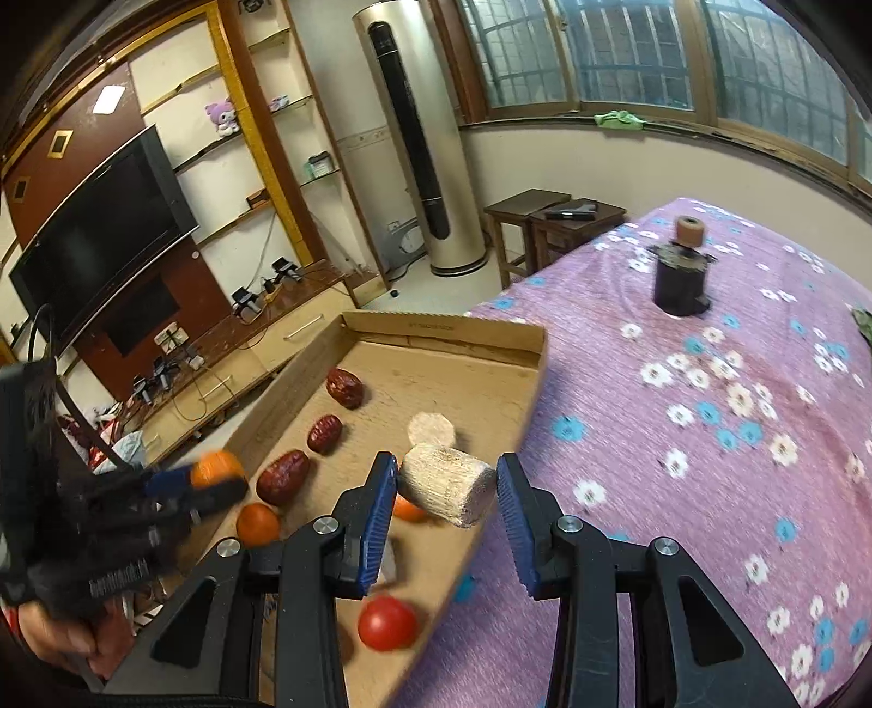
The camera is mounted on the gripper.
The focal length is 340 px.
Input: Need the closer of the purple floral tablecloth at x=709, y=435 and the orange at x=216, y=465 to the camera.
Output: orange
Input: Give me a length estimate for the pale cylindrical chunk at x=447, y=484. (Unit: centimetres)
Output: 3.6
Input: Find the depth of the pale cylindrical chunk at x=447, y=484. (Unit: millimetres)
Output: 111
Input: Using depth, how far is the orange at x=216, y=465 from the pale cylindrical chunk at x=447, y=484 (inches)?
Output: 5.3
